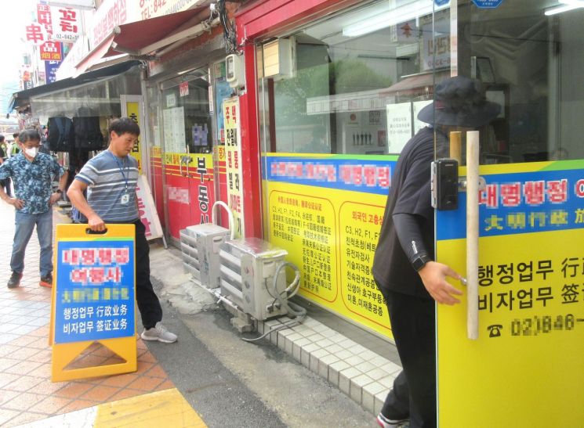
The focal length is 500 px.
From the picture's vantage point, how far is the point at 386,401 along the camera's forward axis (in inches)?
110

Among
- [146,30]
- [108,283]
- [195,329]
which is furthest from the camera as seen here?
[146,30]

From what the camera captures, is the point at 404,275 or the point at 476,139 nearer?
the point at 476,139

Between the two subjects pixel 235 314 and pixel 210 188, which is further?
pixel 210 188

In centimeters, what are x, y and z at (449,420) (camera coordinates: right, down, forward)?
(66, 86, 210)

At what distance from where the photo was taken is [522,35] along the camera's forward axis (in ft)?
8.25

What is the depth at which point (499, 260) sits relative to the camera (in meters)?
2.04

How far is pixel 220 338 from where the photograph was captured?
4.43 m

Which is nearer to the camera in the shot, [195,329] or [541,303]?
[541,303]

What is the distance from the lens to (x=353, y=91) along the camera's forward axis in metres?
4.09

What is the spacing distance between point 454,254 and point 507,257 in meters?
0.23

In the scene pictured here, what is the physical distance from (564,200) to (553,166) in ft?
0.50

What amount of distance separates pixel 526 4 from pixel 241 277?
299 cm

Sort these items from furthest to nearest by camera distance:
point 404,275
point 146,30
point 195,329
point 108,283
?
point 146,30, point 195,329, point 108,283, point 404,275

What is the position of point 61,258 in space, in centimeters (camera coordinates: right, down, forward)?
(-169, 33, 369)

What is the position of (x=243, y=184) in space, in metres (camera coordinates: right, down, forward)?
(-0.50, -0.31, 5.20)

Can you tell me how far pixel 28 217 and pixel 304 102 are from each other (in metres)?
3.65

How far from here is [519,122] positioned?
217cm

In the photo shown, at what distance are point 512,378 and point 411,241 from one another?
73cm

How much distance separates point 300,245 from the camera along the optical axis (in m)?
4.73

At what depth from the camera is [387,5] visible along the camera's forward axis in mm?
3600

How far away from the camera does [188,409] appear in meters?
3.28

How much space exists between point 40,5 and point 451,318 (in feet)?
50.7
